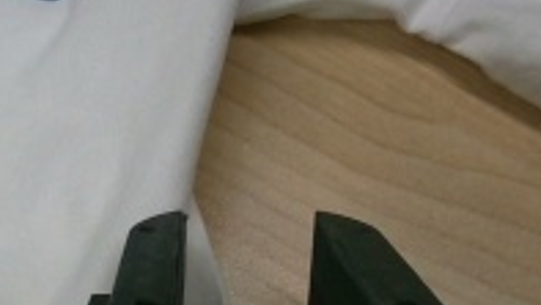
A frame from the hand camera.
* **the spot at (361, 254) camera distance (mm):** 88
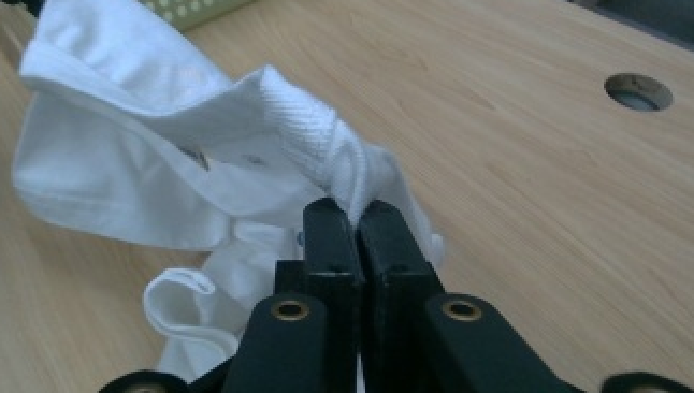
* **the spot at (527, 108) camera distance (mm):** 386
